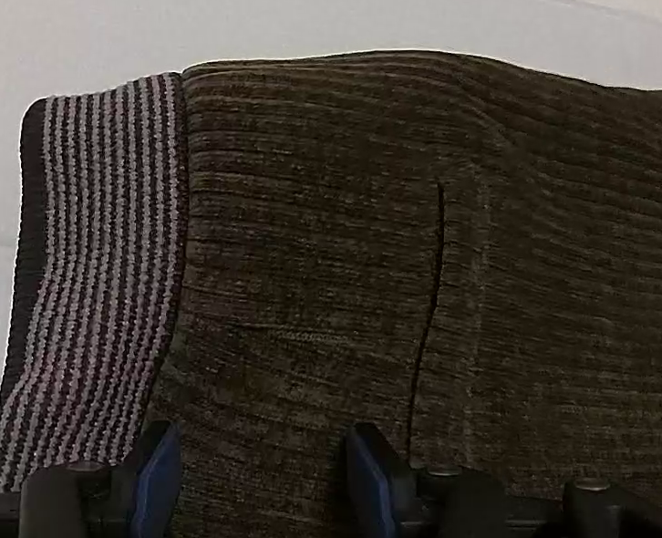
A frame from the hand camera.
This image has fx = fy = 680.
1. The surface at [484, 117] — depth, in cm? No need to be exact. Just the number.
22
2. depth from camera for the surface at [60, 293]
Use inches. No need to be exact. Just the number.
6
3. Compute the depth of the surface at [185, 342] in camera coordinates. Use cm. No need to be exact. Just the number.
15
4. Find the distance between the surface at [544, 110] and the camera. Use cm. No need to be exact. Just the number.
23
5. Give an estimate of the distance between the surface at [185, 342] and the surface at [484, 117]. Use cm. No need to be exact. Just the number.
13
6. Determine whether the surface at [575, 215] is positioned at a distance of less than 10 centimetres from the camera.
No.
